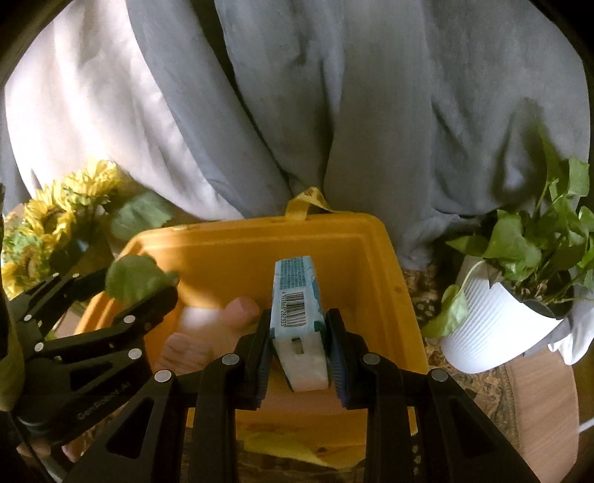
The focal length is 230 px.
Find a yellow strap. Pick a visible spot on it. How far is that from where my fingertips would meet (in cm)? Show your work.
Where the fingertips would meet: at (302, 318), depth: about 12.9 cm
Yellow strap: at (297, 207), depth: about 21.5 cm
Ahead = object depth - fingertip depth = 21.5 - 12.9 = 8.6 cm
Right of the fingertips: about -0.4 cm
Down from the fingertips: about -8.2 cm
Straight-line distance = sqrt(ahead^2 + right^2 + down^2) = sqrt(8.6^2 + (-0.4)^2 + (-8.2)^2) = 11.9 cm
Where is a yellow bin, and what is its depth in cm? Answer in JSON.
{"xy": [221, 262], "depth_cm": 24.9}
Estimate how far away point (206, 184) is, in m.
0.35
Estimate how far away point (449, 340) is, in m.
0.22
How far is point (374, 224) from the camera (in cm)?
20.8
